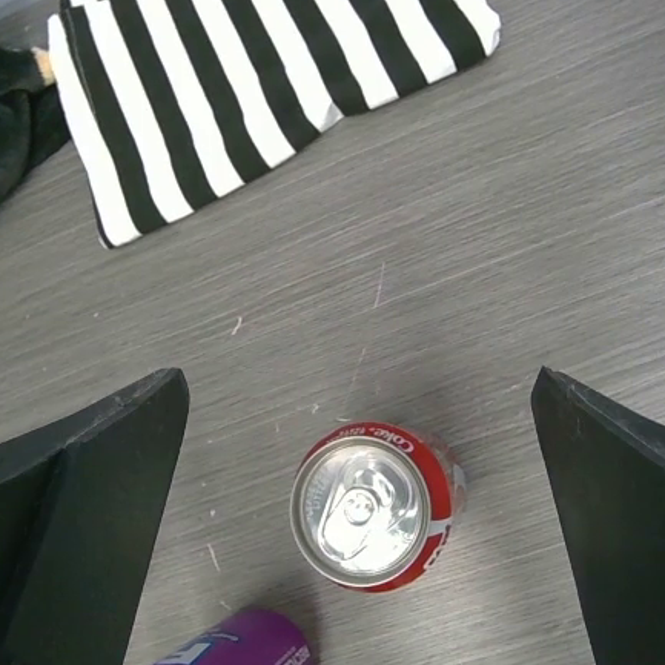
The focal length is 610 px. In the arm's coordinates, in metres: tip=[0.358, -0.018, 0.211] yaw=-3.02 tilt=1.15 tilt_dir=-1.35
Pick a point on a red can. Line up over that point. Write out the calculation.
Red can: pixel (380, 489)
Spot straight below the gripper: (440, 434)
Error right in the picture ≈ -0.011 m
Error up in the picture ≈ -0.027 m
Picture right, in the arm's axes = (cos(yaw), sin(yaw)) = (cos(-3.02), sin(-3.02)) = (-0.993, -0.121)
Picture up, in the arm's axes = (-sin(yaw), cos(yaw)) = (0.121, -0.993)
Move = error right × picture right + error up × picture up = -0.011 × (-0.993, -0.121) + (-0.027) × (0.121, -0.993) = (0.008, 0.028) m
Target = tip + move = (0.358, -0.018) + (0.008, 0.028) = (0.366, 0.010) m
Distance to move = √(0.008² + 0.028²) = 0.029 m
Lined up before the move (within 0.02 m)? 0.029 ≥ 0.02, so no
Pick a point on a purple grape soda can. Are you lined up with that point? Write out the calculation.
Purple grape soda can: pixel (257, 642)
Spot straight below the gripper: (440, 434)
Error right in the picture ≈ -0.085 m
Error up in the picture ≈ -0.098 m
Picture right, in the arm's axes = (cos(yaw), sin(yaw)) = (cos(-3.02), sin(-3.02)) = (-0.993, -0.121)
Picture up, in the arm's axes = (-sin(yaw), cos(yaw)) = (0.121, -0.993)
Move = error right × picture right + error up × picture up = -0.085 × (-0.993, -0.121) + (-0.098) × (0.121, -0.993) = (0.073, 0.108) m
Target = tip + move = (0.358, -0.018) + (0.073, 0.108) = (0.431, 0.090) m
Distance to move = √(0.073² + 0.108²) = 0.130 m
Lined up (within 0.02 m)? 0.130 ≥ 0.02, so no
